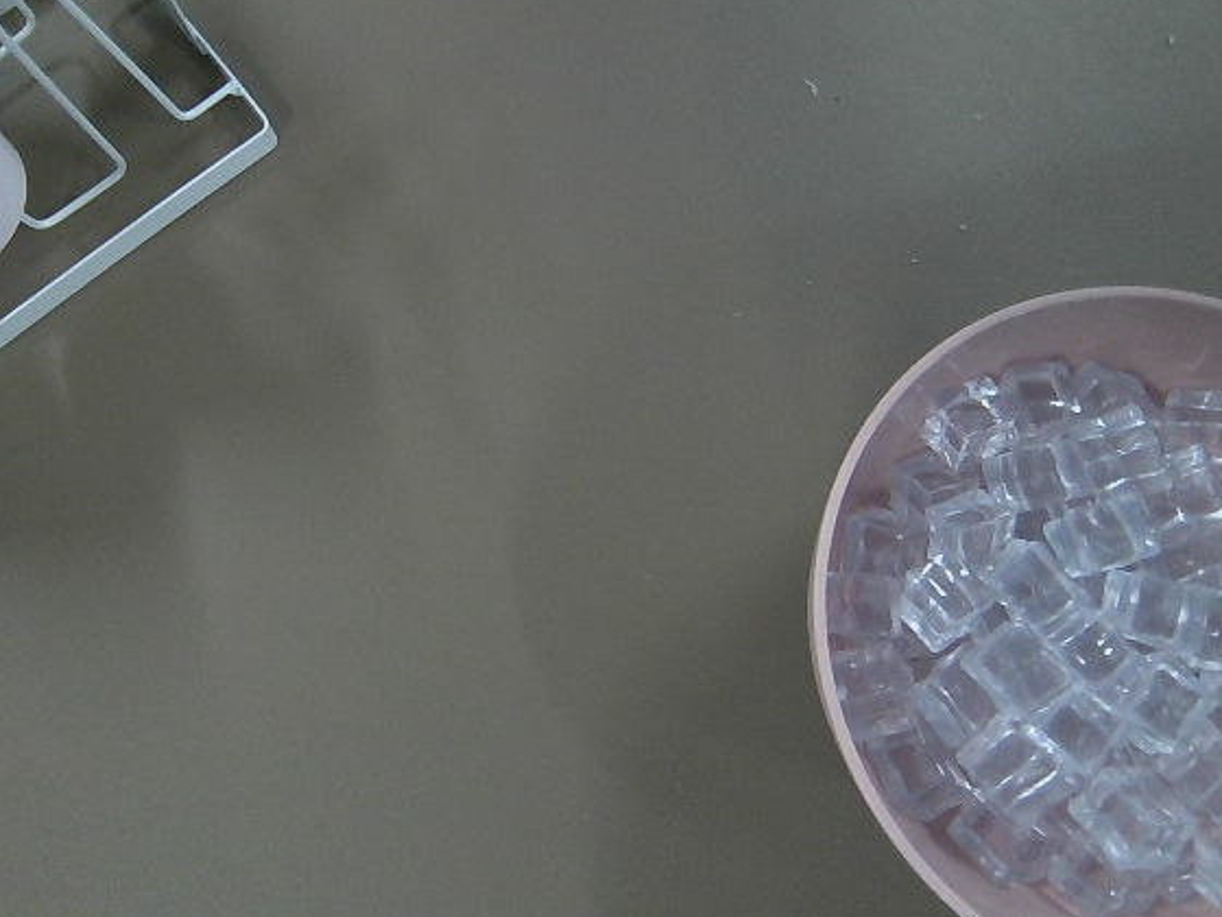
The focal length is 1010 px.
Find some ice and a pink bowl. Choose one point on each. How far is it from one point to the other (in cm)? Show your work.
Ice: pixel (1098, 536), depth: about 32.7 cm
Pink bowl: pixel (1161, 335), depth: about 31.8 cm
Gap across the image: about 6.6 cm
Depth gap = 32.7 - 31.8 = 0.9 cm
Straight-line distance = sqrt(gap across the image^2 + depth gap^2) = sqrt(6.6^2 + 0.9^2) = 6.7 cm
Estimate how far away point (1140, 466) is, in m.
0.33
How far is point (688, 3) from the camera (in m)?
0.44
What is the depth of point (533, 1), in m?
0.44
